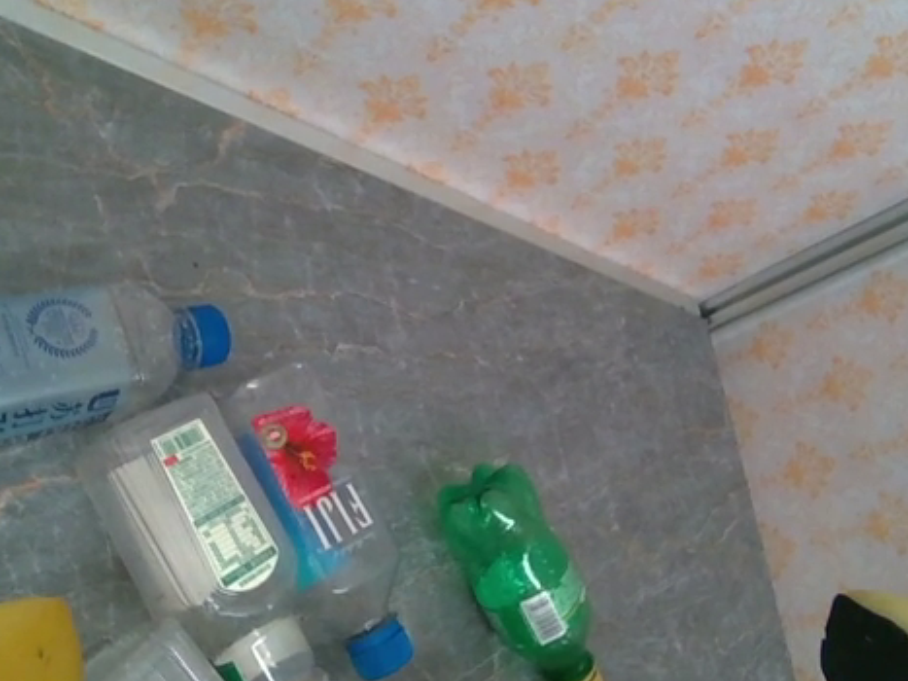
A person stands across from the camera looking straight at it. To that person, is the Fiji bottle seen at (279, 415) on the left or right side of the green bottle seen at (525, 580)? Right
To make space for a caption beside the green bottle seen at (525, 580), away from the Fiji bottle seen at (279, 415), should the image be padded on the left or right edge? Right
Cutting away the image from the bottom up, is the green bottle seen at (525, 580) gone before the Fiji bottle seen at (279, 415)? Yes
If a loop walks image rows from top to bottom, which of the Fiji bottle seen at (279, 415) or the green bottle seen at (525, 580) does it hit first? The Fiji bottle
